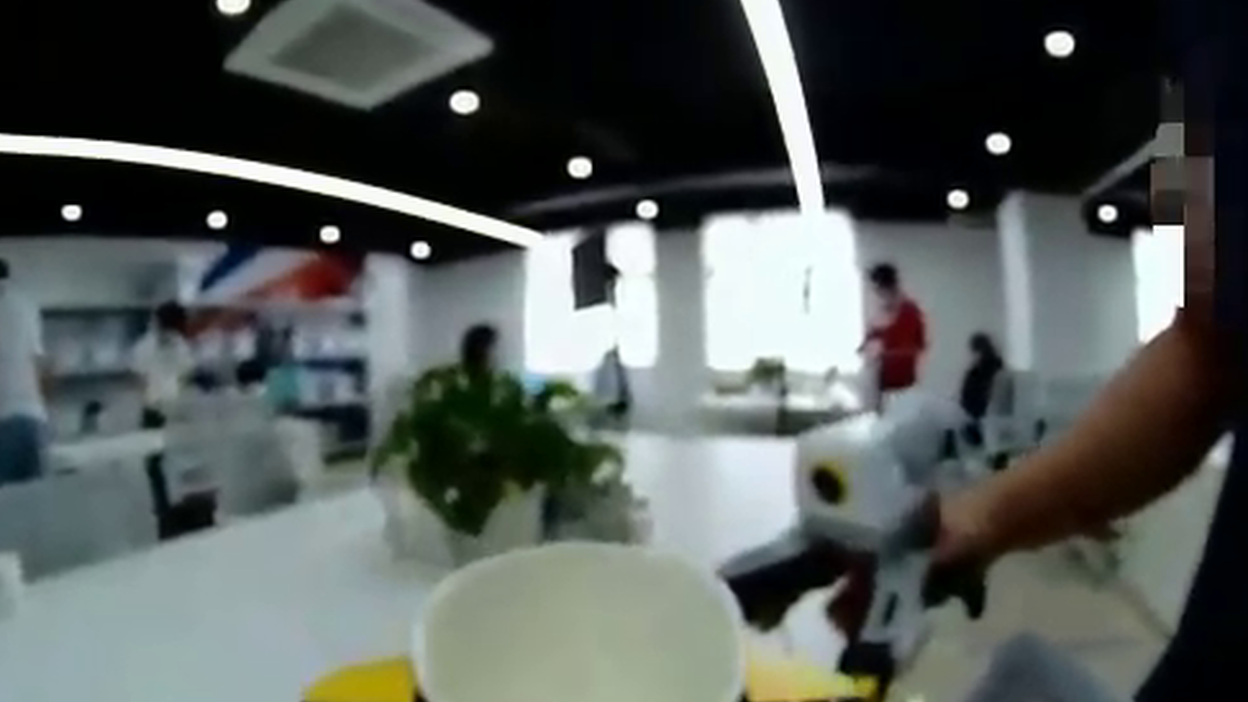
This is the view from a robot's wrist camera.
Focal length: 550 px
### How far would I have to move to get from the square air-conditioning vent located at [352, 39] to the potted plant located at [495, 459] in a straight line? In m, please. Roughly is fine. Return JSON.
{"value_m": 2.1}

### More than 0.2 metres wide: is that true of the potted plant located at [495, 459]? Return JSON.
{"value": true}

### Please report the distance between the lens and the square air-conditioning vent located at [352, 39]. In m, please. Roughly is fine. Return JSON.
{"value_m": 1.7}

